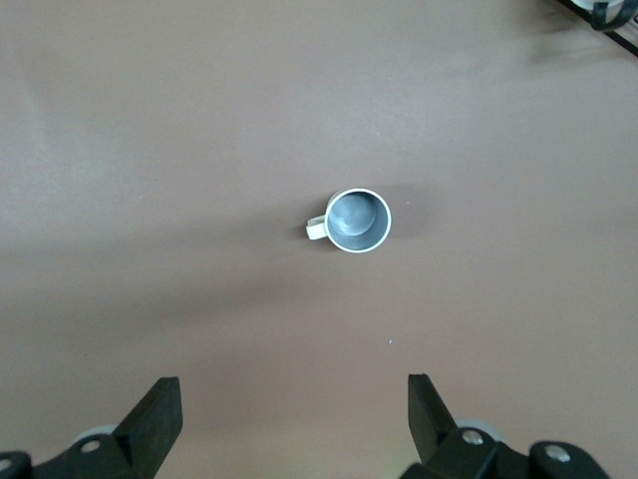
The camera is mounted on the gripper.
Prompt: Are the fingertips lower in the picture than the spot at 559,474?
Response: no

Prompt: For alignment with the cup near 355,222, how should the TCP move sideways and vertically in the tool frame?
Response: 66 mm to the right, 40 mm up

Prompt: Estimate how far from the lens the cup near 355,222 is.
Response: 580 mm

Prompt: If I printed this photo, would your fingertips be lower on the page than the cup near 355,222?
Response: yes

